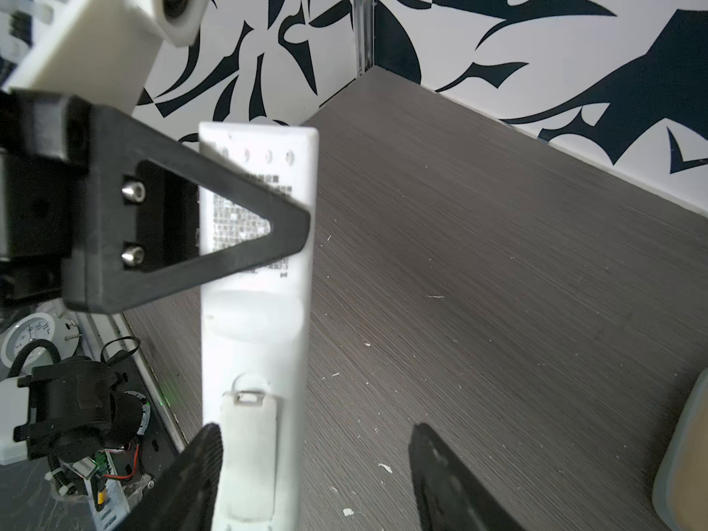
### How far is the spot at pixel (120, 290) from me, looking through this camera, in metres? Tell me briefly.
It's 0.094 meters away.

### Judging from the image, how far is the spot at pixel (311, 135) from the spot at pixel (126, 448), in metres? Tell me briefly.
Close to 0.456 meters.

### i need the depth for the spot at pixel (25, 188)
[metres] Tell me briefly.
0.075 meters from the camera.

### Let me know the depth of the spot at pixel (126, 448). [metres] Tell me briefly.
Approximately 0.352 meters.

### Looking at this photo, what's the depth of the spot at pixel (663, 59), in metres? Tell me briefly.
Its depth is about 0.435 meters.

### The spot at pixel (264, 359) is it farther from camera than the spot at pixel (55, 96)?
Yes

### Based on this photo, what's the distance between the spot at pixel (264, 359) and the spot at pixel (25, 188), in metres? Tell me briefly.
That's roughly 0.096 meters.

